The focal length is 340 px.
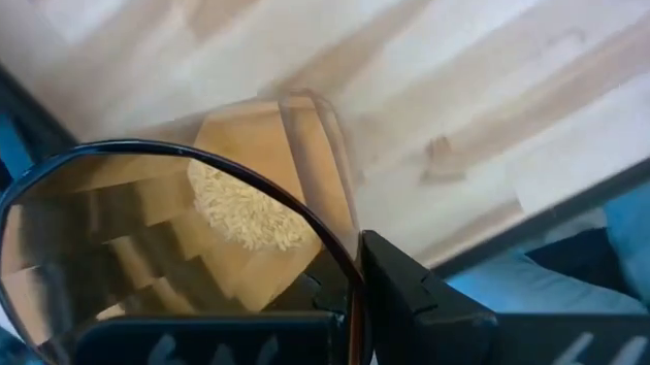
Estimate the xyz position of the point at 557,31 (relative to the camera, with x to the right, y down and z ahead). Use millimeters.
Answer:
(143, -93, 204)

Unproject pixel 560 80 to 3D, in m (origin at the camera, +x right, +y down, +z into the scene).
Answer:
(0.154, -0.067, 0.217)

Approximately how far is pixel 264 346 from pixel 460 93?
22.2 cm

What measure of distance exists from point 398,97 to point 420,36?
0.038m

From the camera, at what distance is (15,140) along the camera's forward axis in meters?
0.197

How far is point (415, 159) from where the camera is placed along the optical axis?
0.239 meters

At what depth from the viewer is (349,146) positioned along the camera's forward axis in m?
0.235

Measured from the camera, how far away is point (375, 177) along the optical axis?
24.6 cm

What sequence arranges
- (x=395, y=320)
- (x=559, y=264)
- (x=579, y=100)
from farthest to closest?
(x=559, y=264), (x=579, y=100), (x=395, y=320)

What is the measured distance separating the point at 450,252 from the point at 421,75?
0.476ft

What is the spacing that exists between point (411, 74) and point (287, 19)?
8.5 centimetres

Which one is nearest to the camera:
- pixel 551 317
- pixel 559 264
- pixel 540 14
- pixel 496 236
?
pixel 551 317

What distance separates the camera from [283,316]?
3.6cm

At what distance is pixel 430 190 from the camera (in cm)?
25.0

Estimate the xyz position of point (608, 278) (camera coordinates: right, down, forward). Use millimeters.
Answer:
(552, 188, 641)

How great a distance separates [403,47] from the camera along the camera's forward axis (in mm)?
208

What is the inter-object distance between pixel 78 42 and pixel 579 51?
313 millimetres

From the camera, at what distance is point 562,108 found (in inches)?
8.83

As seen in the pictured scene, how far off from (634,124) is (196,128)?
0.302m

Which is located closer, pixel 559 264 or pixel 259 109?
pixel 259 109

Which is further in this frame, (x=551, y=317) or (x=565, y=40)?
(x=565, y=40)

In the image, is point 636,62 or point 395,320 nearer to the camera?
point 395,320

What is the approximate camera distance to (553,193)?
0.252 m
